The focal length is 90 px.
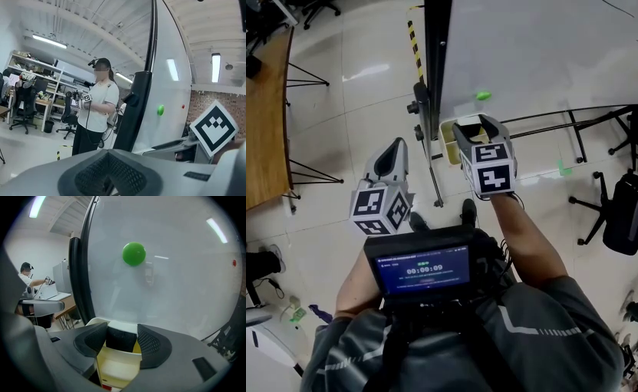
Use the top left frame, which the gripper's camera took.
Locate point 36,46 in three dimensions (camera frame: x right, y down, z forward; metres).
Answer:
(-3.621, -2.419, 2.326)

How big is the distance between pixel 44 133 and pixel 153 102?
282.6 cm

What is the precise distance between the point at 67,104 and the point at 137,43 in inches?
113.90

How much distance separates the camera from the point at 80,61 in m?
3.79

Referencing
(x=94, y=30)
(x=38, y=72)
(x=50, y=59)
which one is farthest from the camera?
(x=50, y=59)

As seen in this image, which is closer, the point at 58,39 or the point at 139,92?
the point at 139,92

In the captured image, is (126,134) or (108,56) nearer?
(126,134)

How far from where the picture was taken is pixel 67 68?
14.401ft

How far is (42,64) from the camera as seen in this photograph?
2.30 meters

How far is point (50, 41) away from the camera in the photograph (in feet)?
6.53

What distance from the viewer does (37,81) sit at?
2.06 m

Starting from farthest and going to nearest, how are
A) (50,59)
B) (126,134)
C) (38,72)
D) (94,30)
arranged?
(50,59) → (38,72) → (94,30) → (126,134)

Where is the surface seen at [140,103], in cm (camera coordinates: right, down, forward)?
(3.7, 1.1, 17.9)

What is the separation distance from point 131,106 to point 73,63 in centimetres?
454.0

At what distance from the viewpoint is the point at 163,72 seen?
0.27 metres

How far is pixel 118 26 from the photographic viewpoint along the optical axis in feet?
6.37

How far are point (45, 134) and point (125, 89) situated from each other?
4.88 m

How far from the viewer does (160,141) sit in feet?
1.08

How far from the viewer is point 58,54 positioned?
9.986ft

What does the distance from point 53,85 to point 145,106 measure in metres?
3.70

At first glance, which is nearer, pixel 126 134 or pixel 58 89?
pixel 126 134

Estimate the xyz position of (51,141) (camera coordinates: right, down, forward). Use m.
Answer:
(-1.778, 1.088, 1.555)

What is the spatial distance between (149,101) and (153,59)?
111mm
